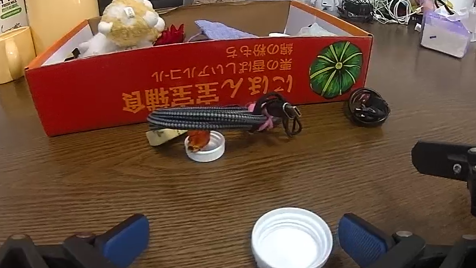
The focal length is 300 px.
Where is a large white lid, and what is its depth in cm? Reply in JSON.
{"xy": [291, 245], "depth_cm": 14.6}
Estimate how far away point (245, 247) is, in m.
0.160
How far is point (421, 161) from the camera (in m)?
0.151
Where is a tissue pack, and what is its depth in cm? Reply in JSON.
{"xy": [445, 37], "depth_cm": 48.5}
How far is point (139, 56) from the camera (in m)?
0.228
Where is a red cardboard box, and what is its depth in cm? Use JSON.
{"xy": [173, 86], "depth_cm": 25.2}
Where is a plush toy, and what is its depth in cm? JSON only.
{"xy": [128, 27], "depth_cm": 27.8}
